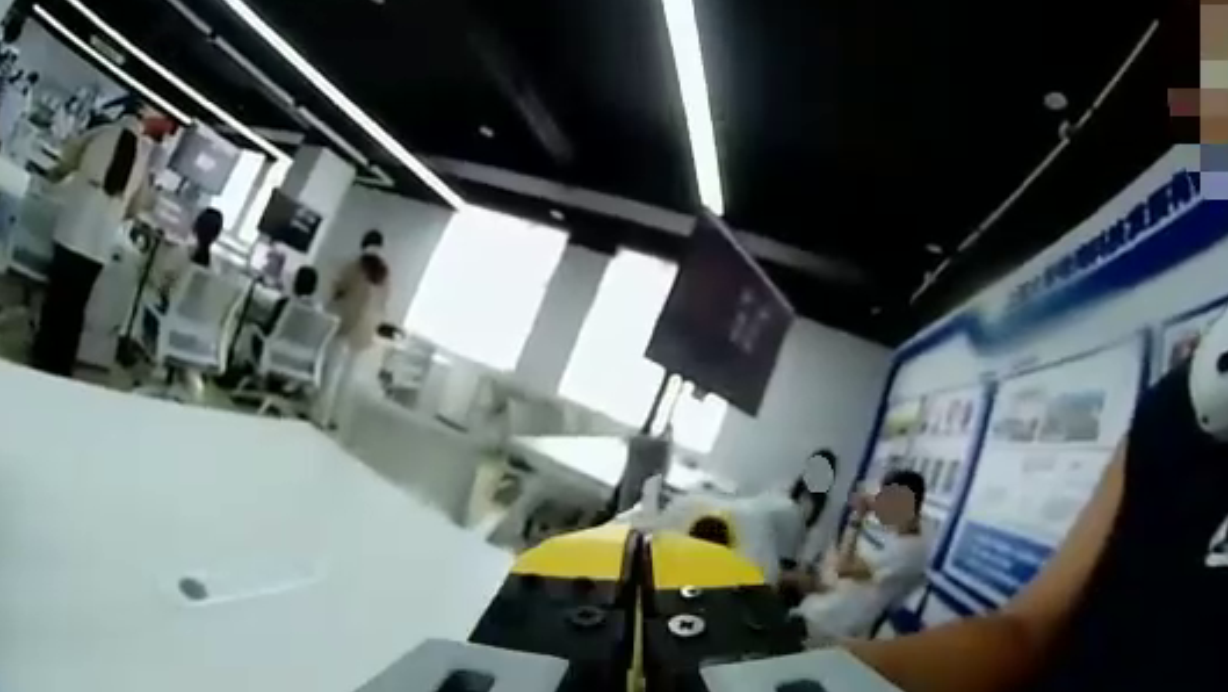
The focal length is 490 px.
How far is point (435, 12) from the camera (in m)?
2.379
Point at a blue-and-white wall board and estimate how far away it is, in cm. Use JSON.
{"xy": [1010, 402], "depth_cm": 182.8}
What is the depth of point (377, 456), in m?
1.128
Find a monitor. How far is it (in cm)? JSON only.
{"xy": [725, 319], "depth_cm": 116.9}
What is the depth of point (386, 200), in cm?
578.6
